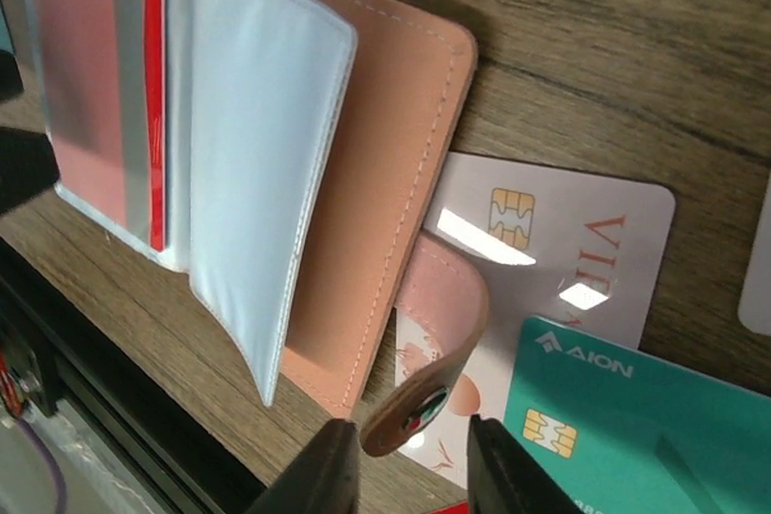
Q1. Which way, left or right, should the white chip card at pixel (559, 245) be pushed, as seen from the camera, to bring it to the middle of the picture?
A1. left

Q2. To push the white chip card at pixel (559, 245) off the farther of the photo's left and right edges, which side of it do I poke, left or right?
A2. right

